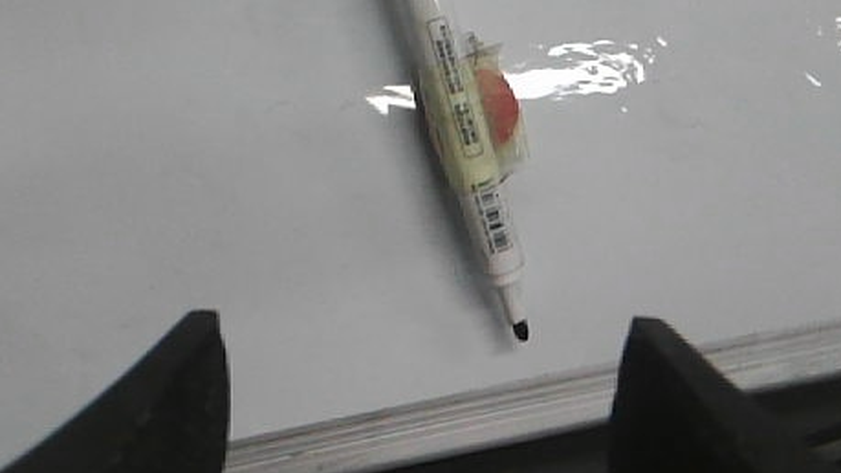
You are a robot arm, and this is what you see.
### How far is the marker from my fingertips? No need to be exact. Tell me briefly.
approx 16 centimetres

